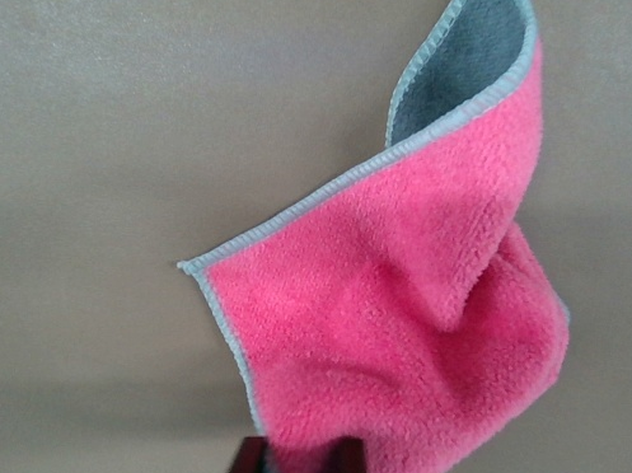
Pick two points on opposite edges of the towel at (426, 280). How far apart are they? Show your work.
True size ≈ 11.0 cm
Edge pixels: (329, 183), (539, 394)
Size in the image = √((539 - 329)² + (394 - 183)²) = 298 px
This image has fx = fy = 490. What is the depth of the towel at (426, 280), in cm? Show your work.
Depth = focal length × true size / size in the image = 490 × 11.0 / 298 = 18.1 cm
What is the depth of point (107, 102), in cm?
18.4
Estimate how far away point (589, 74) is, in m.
0.203
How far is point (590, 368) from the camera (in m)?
0.247
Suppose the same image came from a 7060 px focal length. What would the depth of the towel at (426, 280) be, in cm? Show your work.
Depth = focal length × true size / size in the image = 7060 × 11.0 / 298 = 260.6 cm
